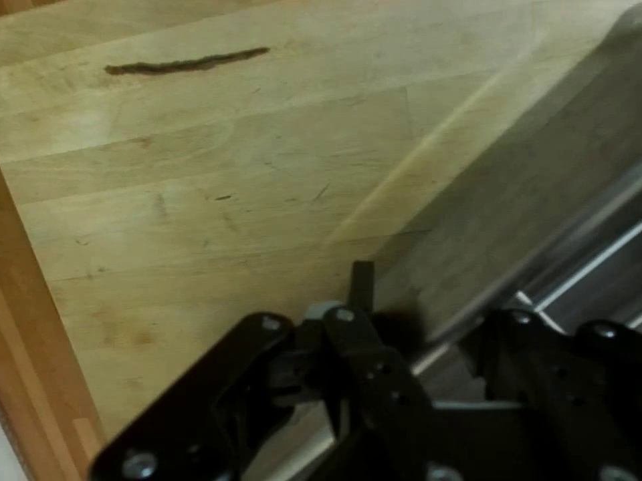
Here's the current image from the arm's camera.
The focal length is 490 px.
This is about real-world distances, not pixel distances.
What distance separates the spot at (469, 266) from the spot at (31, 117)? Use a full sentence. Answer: distance from the spot at (469, 266) to the spot at (31, 117) is roughly 9.2 inches
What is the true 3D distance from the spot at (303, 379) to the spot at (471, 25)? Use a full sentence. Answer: The Euclidean distance from the spot at (303, 379) to the spot at (471, 25) measures 6.6 inches.
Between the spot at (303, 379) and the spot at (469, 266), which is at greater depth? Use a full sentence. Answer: As for the spot at (303, 379) and the spot at (469, 266), the farther away is the spot at (469, 266).
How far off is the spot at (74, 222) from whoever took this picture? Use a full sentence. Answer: Relative to the camera, the spot at (74, 222) sits at a depth of 10.6 inches.
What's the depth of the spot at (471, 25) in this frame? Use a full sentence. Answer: Along the camera's viewing axis, the spot at (471, 25) is 8.2 inches out.
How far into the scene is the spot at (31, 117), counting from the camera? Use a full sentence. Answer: The camera depth at the spot at (31, 117) is 9.9 inches.
